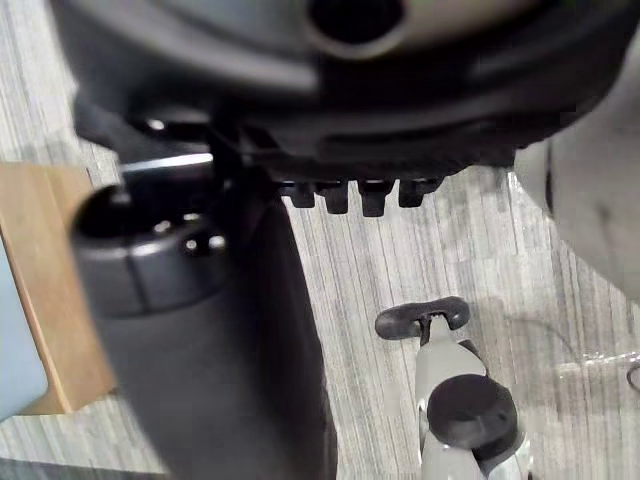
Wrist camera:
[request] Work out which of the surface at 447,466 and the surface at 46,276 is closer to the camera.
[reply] It's the surface at 447,466.
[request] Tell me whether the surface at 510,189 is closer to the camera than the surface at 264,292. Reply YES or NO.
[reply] NO
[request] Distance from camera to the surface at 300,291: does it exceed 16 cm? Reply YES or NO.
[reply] NO
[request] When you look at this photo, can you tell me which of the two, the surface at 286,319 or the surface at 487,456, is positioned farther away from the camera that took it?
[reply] The surface at 487,456.
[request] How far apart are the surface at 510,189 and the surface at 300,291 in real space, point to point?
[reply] That's roughly 62.3 cm.
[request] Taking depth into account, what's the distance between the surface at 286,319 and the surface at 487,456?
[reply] That's roughly 34.5 cm.
